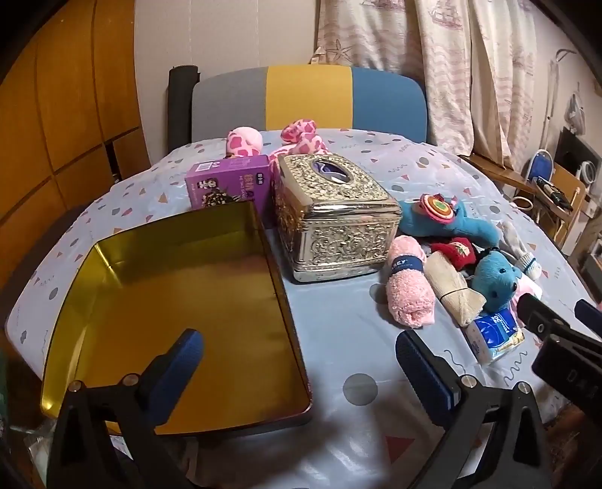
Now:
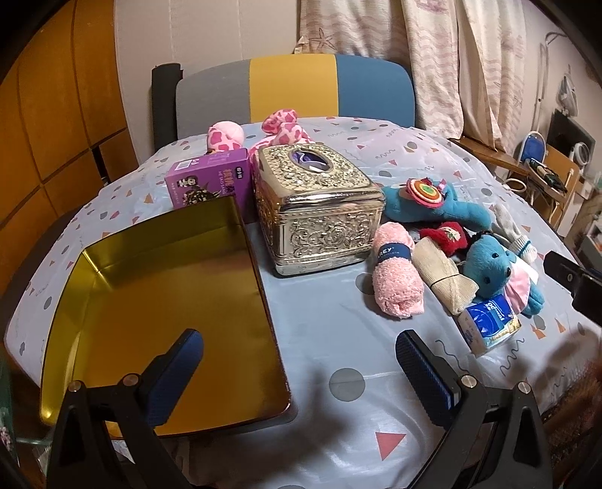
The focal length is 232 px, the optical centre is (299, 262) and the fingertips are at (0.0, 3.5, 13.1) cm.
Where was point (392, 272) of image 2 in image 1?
[406, 283]
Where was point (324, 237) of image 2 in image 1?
[343, 246]
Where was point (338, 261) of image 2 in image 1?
[353, 270]
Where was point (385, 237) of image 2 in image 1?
[398, 250]
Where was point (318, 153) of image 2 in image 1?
[337, 165]
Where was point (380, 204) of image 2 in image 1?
[397, 217]
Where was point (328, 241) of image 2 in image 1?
[346, 250]
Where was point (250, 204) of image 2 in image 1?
[268, 210]
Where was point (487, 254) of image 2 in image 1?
[494, 269]
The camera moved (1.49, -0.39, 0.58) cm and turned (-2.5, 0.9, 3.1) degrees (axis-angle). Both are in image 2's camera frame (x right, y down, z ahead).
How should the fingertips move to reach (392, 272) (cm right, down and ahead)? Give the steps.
In image 1: (406, 283)
Lens distortion: too large to triangulate
Depth by eye ≈ 21.8 cm
Right of the camera ≈ 9.3 cm
Down from the camera ≈ 1.0 cm
Offset = (right, down, depth) - fingertips = (9.3, 1.0, 21.8) - (0.0, 3.5, 13.1) = (9.3, -2.5, 8.7) cm
Between the fingers? no
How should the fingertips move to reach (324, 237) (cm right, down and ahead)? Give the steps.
In image 1: (343, 246)
Lens distortion: small
Without the rotation = (343, 246) rotated by (2.5, -0.9, -3.1) degrees = (338, 234)
Shift in x = 338 - 324 = 14 px
Pixels from centre = 338 - 299 = 39 px
Depth = (focal length × move right - pixels from centre × move ahead) / shift = (232 × 1.49 - 39 × 0.58) / 14 = (345.68 - 22.62) / 14 = 323.06 / 14 = 23.1 cm
Right of the camera ≈ 2.6 cm
Down from the camera ≈ -2.6 cm
Offset = (right, down, depth) - fingertips = (2.6, -2.6, 23.1) - (0.0, 3.5, 13.1) = (2.6, -6.1, 10.0) cm
Between the fingers? no
